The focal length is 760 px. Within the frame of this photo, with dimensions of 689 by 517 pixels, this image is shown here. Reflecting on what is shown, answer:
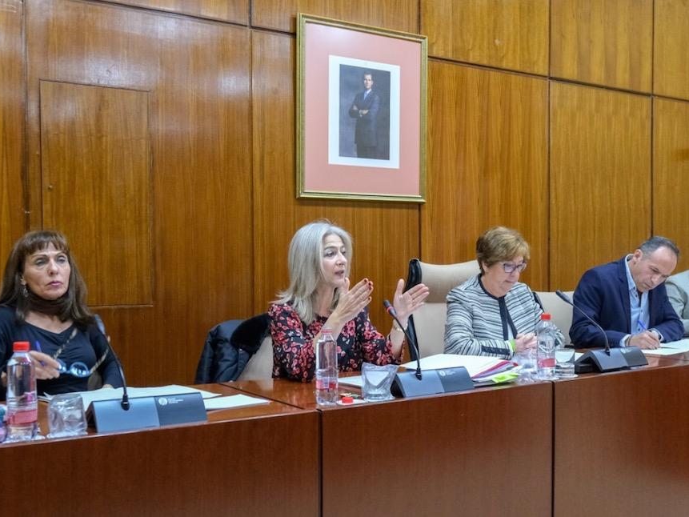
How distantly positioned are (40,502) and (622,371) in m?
1.61

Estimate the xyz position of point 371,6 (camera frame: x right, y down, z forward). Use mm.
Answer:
(134, -1246, 3760)

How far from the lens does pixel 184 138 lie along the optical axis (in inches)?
127

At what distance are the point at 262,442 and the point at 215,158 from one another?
6.48 feet

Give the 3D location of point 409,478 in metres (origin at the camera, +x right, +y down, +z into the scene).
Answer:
(0.15, 0.50, 1.73)

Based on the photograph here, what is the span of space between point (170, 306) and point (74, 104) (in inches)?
35.5

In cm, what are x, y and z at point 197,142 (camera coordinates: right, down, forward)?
(-64, -50, 326)

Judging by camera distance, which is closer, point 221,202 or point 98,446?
point 98,446

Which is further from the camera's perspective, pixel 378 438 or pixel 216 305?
pixel 216 305

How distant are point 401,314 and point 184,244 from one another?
121 centimetres

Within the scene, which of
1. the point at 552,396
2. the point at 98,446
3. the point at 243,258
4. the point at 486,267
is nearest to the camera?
the point at 98,446

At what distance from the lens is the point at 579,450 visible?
2074 mm

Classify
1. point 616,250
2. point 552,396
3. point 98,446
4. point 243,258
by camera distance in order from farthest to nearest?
point 616,250
point 243,258
point 552,396
point 98,446

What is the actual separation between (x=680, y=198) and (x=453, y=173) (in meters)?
2.00

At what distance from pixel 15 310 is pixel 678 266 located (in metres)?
4.32

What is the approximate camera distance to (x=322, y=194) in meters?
3.59

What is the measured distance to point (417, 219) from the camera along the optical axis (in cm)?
395

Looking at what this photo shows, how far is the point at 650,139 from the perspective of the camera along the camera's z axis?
498cm

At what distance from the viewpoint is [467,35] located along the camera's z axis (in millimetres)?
4103

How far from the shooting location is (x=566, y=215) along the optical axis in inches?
180

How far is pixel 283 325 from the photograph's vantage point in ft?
7.56

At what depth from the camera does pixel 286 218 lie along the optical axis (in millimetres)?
3516

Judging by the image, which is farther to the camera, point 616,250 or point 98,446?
point 616,250
